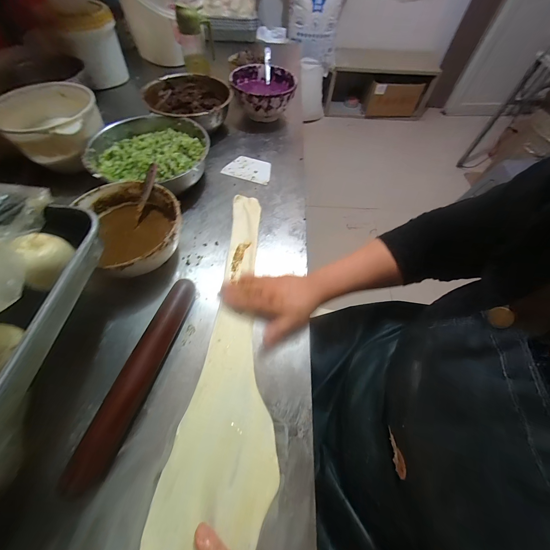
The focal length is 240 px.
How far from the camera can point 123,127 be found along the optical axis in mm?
542

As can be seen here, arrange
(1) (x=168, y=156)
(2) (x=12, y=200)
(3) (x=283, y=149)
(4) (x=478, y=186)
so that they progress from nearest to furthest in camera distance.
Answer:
(2) (x=12, y=200)
(1) (x=168, y=156)
(3) (x=283, y=149)
(4) (x=478, y=186)

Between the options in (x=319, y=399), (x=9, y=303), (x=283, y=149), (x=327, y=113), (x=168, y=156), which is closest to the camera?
(x=9, y=303)

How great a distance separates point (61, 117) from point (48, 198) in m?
0.431

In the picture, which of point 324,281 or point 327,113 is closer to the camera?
point 324,281

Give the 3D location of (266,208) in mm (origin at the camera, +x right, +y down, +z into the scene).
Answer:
(-19, -142, 512)

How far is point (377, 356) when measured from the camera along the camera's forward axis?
0.348 metres

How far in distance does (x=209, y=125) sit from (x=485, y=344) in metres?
0.673

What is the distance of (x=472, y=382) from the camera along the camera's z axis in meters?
0.180

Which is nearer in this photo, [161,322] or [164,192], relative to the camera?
[161,322]

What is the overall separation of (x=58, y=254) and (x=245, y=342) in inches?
10.04

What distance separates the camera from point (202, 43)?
2.393ft

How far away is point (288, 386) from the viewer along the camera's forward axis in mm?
343

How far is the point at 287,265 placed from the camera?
17.32 inches

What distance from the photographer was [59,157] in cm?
48.4

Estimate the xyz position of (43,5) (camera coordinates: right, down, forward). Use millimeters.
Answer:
(-595, -694, 616)

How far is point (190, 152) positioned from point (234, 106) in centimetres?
24.5

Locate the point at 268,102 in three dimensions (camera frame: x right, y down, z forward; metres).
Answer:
(-0.018, -0.442, 0.614)

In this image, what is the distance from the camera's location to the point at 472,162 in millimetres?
1979

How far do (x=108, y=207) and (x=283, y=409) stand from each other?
0.442 m

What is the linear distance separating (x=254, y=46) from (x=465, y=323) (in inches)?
53.32

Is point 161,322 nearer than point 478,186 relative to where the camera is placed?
Yes

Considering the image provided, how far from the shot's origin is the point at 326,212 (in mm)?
1702
